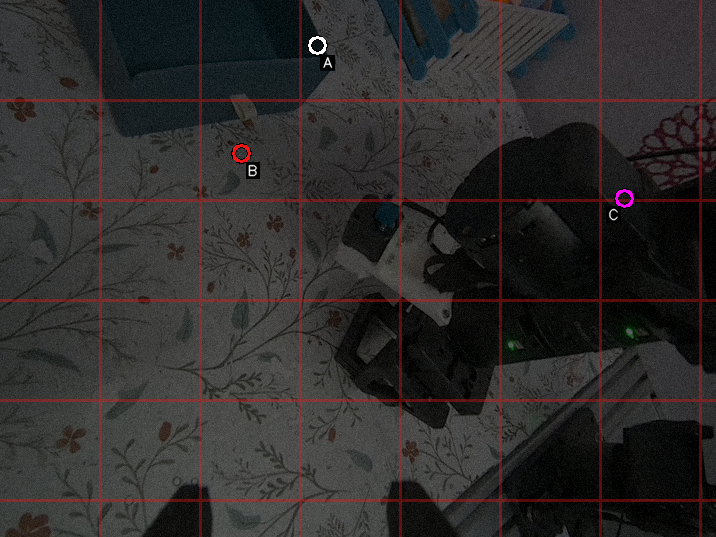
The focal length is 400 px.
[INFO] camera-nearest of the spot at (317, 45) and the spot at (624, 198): spot at (624, 198)
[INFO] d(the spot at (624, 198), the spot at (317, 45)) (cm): 28.0
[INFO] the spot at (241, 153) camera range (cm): 34.1
